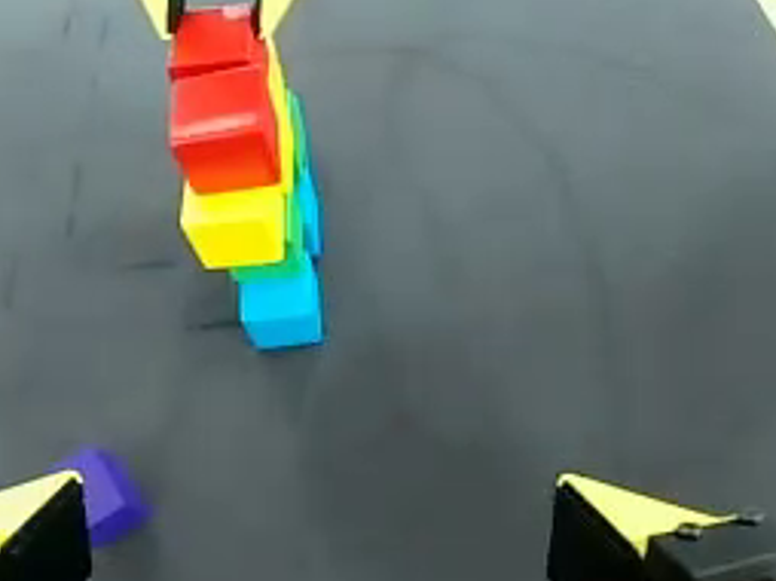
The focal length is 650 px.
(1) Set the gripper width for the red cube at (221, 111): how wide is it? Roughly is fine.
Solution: approx. 0.03 m
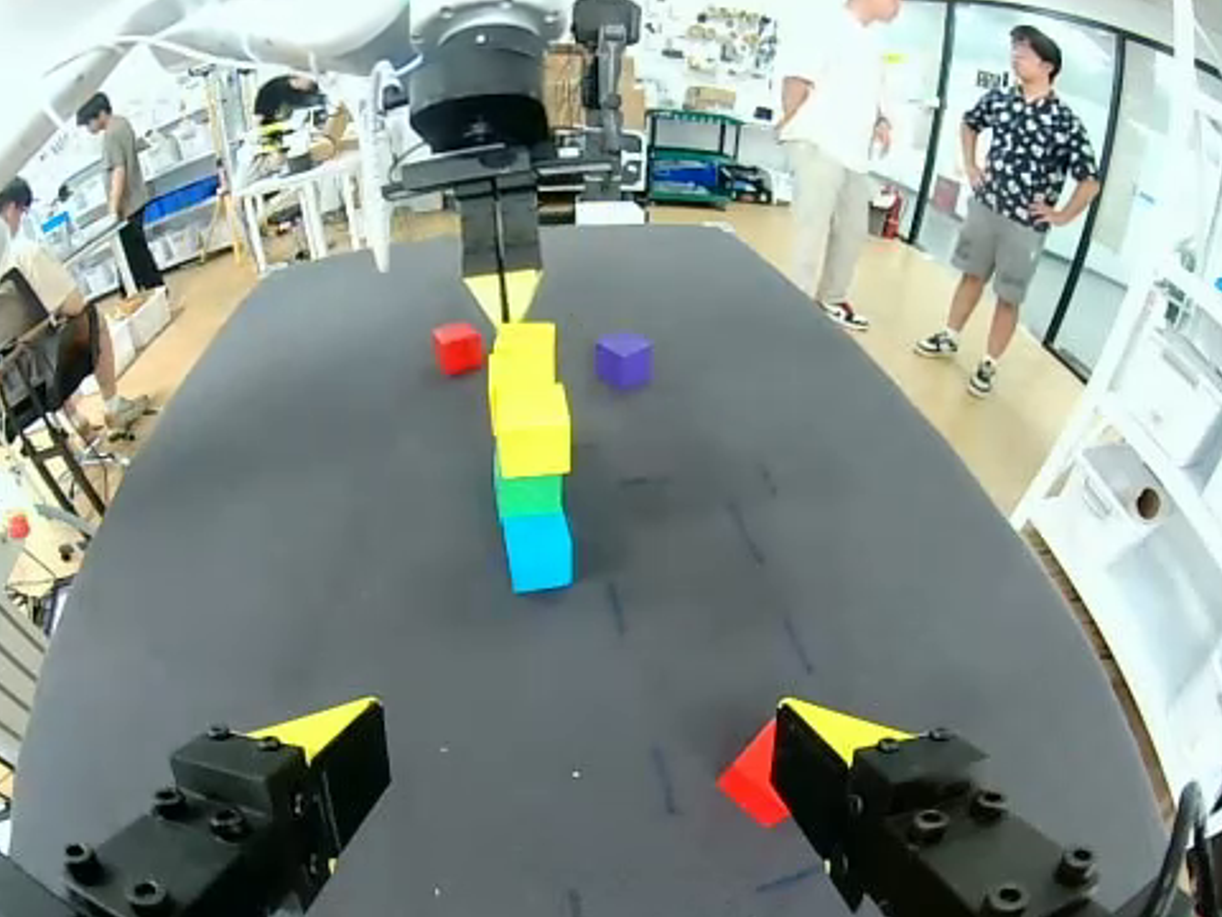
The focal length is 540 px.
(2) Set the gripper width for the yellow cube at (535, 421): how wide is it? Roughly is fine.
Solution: approx. 0.03 m
